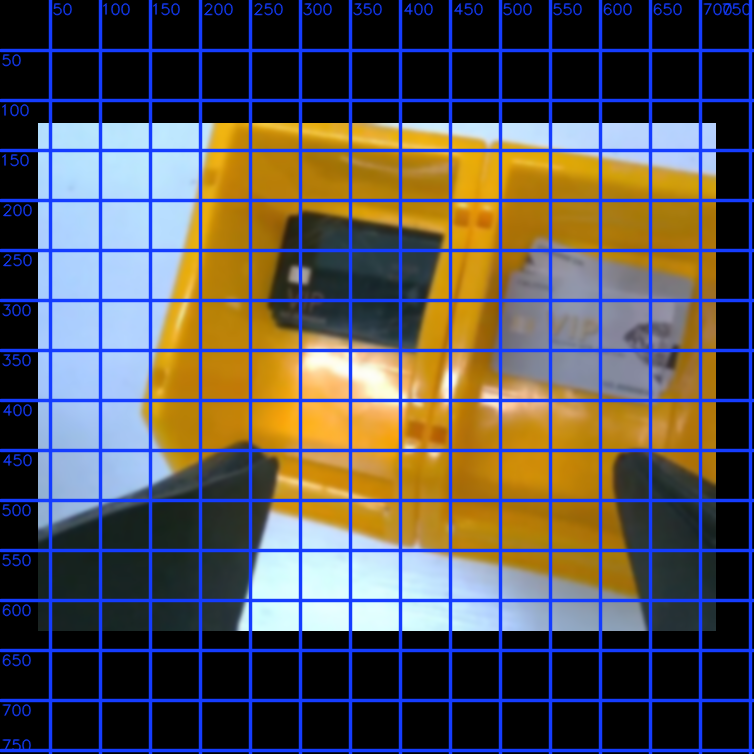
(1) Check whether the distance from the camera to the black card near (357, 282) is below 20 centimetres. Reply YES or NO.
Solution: NO
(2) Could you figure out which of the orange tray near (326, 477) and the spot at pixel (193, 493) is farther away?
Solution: The orange tray near (326, 477)
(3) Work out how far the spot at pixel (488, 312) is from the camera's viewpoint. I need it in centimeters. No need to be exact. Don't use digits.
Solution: Twenty-seven centimetres
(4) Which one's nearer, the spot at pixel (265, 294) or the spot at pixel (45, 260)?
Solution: The spot at pixel (265, 294)
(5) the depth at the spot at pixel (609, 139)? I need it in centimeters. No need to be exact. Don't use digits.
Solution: Thirty-one centimetres
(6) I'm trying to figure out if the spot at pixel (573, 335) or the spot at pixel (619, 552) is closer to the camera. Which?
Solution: The spot at pixel (619, 552)
